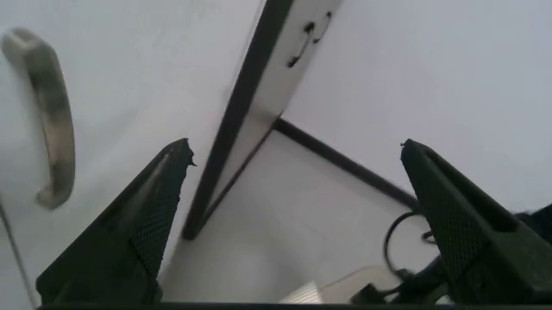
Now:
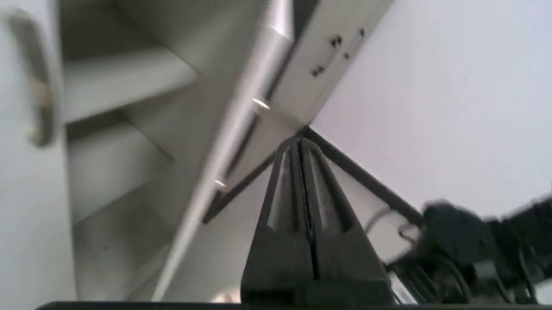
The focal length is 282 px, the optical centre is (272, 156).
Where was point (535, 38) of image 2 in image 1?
out of view
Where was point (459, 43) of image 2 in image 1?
out of view
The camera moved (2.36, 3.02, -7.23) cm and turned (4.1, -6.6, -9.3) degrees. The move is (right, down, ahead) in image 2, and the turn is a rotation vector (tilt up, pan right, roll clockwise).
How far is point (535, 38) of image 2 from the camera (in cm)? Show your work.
Match in image 1: out of view, so can't triangulate
Estimated depth: about 67.6 cm
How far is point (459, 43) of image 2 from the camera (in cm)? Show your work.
Match in image 1: out of view, so can't triangulate
Estimated depth: about 74.2 cm
